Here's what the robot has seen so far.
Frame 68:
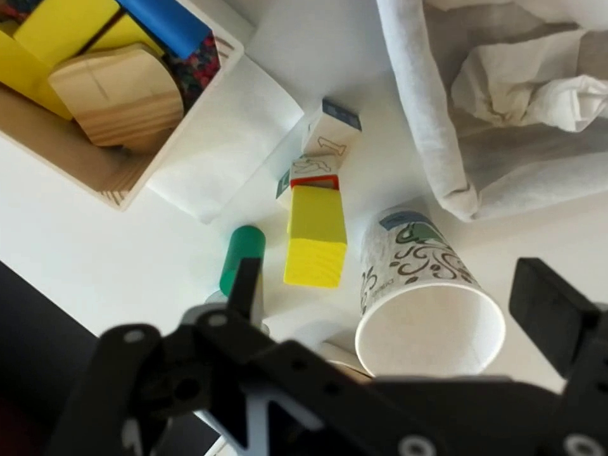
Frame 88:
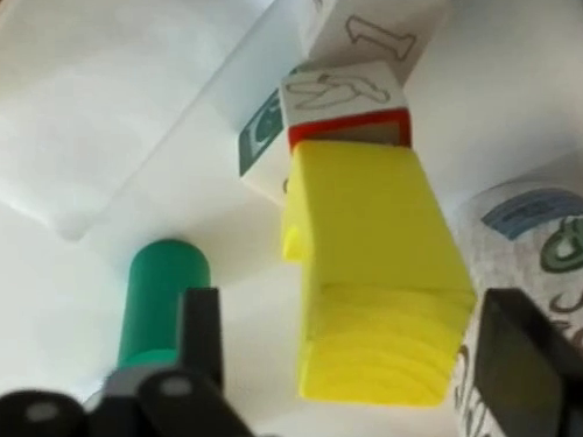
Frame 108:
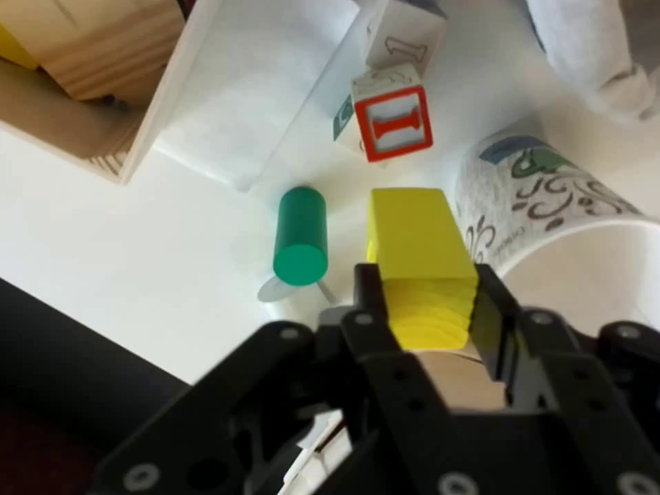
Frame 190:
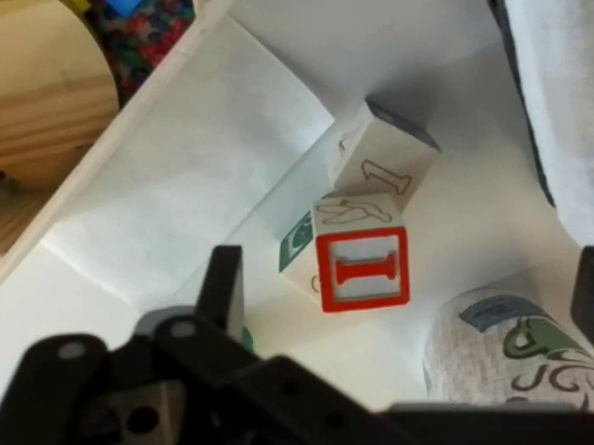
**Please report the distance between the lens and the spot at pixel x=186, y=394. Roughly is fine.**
11 cm.

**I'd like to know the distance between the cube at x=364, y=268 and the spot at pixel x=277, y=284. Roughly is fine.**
8 cm.

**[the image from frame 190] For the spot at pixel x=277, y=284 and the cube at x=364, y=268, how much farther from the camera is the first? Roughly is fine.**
7 cm.

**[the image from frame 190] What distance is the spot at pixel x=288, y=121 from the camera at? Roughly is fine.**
24 cm.

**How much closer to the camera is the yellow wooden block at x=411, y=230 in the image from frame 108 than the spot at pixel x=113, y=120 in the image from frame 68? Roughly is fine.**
13 cm.

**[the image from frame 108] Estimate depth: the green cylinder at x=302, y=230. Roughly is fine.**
26 cm.

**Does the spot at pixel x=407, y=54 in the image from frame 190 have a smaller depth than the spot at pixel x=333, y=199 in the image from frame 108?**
Yes.

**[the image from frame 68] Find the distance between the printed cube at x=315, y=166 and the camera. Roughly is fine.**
29 cm.

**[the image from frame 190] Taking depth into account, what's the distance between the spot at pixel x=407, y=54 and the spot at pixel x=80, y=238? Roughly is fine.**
15 cm.

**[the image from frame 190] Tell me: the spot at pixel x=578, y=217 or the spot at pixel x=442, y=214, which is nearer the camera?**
The spot at pixel x=578, y=217.

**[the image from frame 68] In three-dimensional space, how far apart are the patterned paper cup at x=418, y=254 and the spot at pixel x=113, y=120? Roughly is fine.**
21 cm.

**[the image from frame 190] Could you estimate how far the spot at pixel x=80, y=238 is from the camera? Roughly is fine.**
26 cm.

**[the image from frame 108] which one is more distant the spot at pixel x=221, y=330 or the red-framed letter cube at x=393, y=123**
The spot at pixel x=221, y=330.

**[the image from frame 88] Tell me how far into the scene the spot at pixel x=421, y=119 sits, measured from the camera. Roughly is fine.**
28 cm.

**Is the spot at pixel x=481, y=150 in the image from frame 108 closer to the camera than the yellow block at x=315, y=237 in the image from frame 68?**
No.

